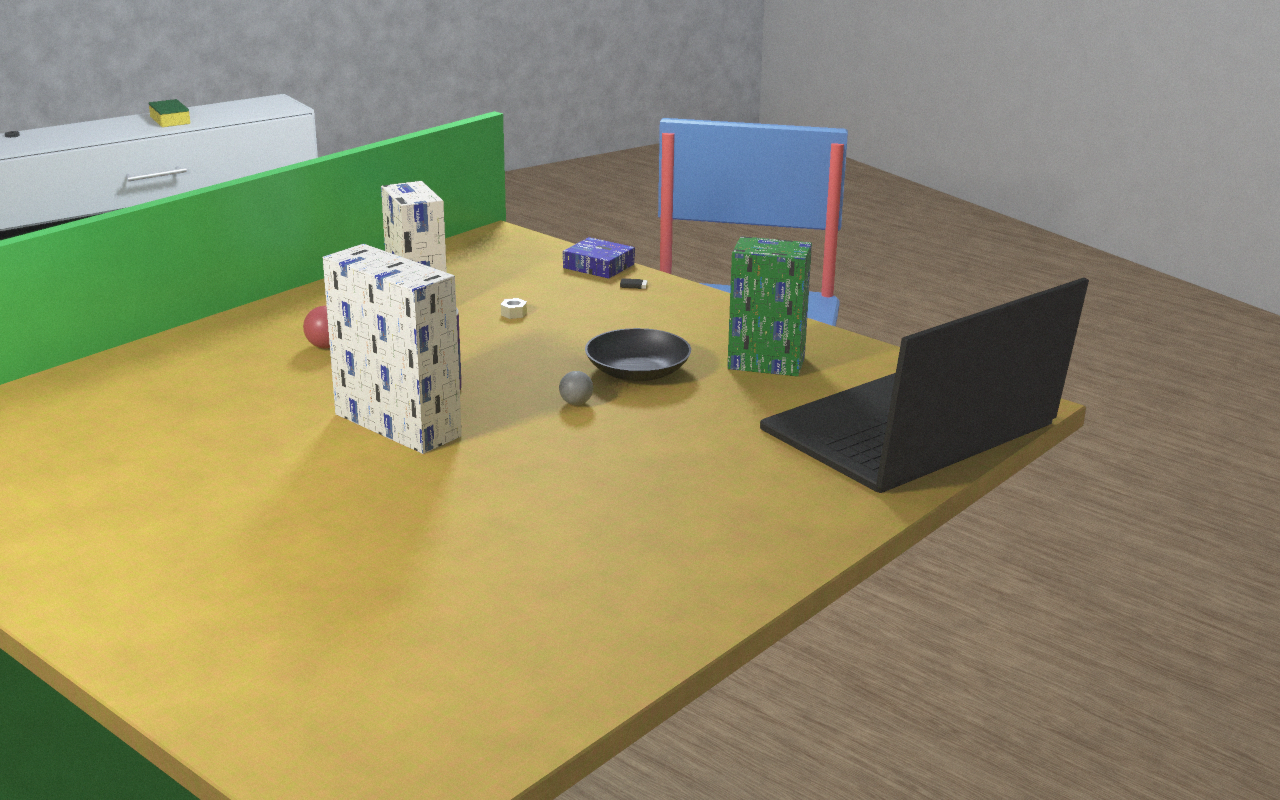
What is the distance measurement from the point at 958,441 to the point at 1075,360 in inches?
109.75

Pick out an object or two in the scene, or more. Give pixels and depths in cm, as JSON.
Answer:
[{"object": "box", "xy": [394, 346], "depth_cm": 176.4}]

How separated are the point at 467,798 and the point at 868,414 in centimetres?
80.9

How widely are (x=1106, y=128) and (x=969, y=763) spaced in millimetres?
2950

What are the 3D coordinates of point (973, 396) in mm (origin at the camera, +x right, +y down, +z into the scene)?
(376, -4, 1749)

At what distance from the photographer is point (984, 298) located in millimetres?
4838

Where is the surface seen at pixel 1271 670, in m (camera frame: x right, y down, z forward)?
(1.243, 0.532, 3.056)

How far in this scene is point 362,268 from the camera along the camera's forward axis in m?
1.77

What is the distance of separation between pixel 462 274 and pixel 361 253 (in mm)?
516

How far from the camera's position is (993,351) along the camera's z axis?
1733mm

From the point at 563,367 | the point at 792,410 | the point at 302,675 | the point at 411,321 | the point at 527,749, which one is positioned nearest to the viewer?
the point at 527,749

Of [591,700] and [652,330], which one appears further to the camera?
[652,330]

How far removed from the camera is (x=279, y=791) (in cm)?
125.9

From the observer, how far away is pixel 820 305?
353.5cm

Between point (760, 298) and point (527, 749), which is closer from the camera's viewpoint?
point (527, 749)

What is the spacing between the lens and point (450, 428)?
5.965 ft

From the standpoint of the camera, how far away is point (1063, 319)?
1.79 meters

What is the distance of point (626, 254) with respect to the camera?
2.34m
